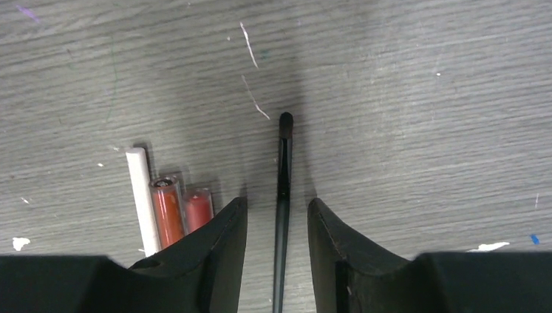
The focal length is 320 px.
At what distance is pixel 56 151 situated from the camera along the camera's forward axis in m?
0.143

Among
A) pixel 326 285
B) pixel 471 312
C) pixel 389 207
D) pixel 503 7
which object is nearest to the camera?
pixel 471 312

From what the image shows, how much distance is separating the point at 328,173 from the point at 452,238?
0.241 feet

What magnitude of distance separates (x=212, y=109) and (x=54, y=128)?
0.070m

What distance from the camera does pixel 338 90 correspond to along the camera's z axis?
129 mm

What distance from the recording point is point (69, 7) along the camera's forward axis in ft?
0.394

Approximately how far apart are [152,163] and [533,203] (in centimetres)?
17.8

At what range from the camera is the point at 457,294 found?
0.100ft

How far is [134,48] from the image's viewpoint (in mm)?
125

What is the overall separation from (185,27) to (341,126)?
2.86 inches

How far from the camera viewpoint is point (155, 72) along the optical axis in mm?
129

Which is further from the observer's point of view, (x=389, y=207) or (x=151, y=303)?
(x=389, y=207)

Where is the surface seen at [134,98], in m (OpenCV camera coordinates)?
(-0.058, -0.024, 0.133)

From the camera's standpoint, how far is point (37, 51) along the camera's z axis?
4.98 inches

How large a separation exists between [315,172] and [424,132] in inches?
1.96

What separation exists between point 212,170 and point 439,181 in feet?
0.339

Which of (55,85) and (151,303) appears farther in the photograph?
(55,85)

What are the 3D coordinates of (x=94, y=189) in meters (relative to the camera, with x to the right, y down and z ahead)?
(-0.084, 0.015, 0.150)

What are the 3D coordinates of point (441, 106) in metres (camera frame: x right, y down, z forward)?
(0.068, -0.021, 0.131)

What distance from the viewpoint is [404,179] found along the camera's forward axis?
0.144 meters

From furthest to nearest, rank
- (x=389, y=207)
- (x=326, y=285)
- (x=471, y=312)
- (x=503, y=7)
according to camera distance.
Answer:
(x=389, y=207) > (x=503, y=7) > (x=326, y=285) > (x=471, y=312)

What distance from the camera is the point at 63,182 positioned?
0.149 m

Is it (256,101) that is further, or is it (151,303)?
(256,101)
